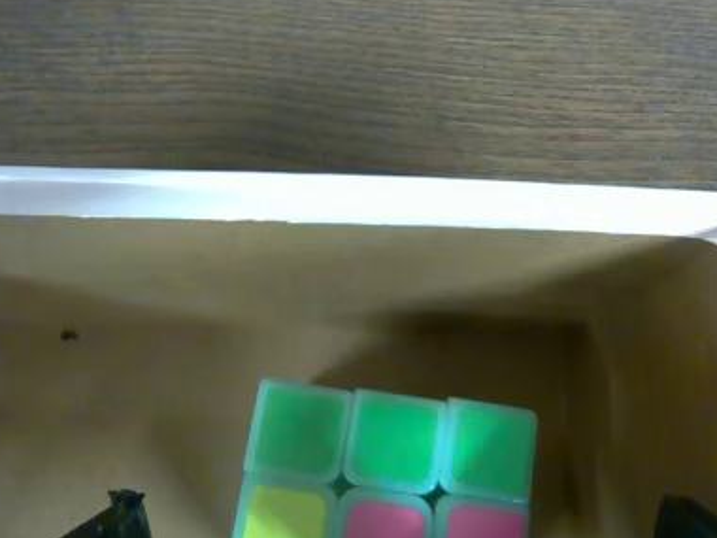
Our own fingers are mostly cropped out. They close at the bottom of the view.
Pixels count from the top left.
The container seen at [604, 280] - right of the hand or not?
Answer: yes
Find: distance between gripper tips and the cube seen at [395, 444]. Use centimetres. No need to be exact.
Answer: 3
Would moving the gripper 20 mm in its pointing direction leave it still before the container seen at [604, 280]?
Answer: yes
